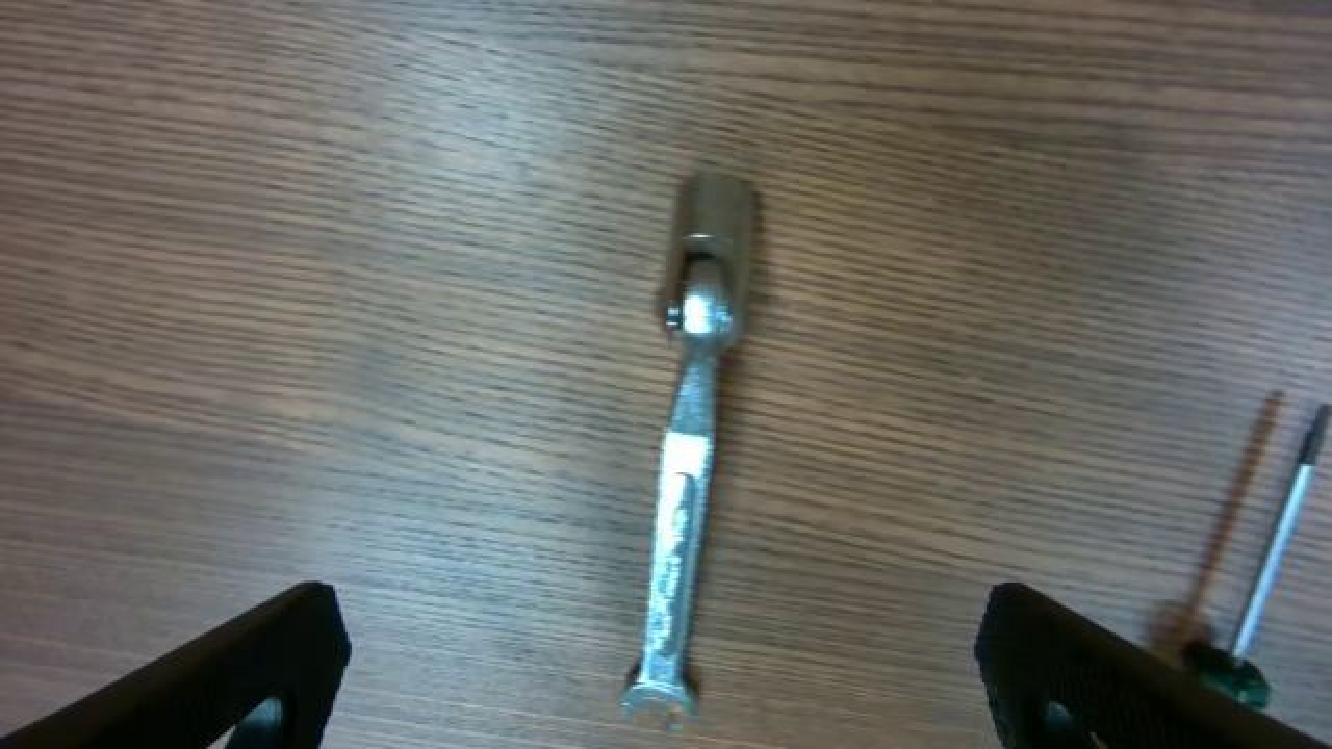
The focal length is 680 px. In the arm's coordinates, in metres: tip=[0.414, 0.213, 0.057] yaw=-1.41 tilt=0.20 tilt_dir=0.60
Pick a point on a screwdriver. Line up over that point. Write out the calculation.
Screwdriver: pixel (1218, 666)
Spot straight below the gripper: (683, 473)
Offset right in the picture: about 0.129 m
Offset up in the picture: about -0.051 m
Picture right, in the arm's axes = (cos(yaw), sin(yaw)) = (cos(-1.41), sin(-1.41)) = (0.160, -0.987)
Picture up, in the arm's axes = (-sin(yaw), cos(yaw)) = (0.987, 0.160)
Move = offset right * picture right + offset up * picture up = 0.129 * (0.160, -0.987) + (-0.051) * (0.987, 0.160) = (-0.030, -0.135) m
Goal = tip + move = (0.414, 0.213) + (-0.030, -0.135) = (0.384, 0.078) m
Length of the move = sqrt((-0.030)^2 + (-0.135)^2) = 0.138 m
Lined up to begin with (within 0.02 m)? 0.138 >= 0.02, so no
